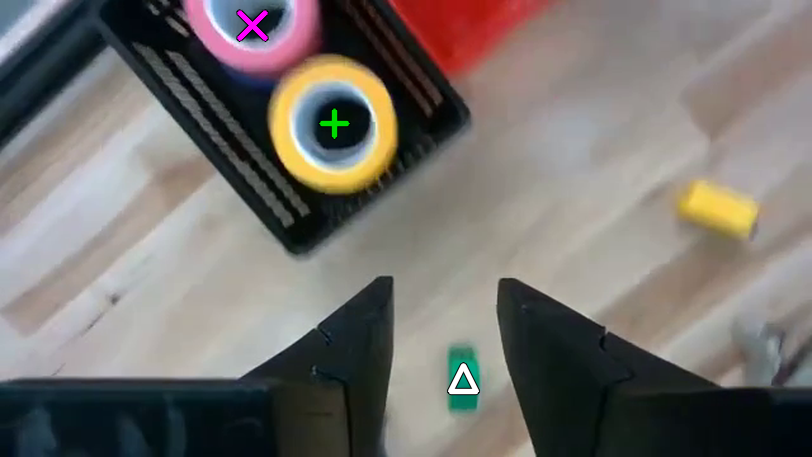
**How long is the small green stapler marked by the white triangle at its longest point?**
About 4.3 cm.

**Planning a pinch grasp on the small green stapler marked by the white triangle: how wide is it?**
1.9 cm or so.

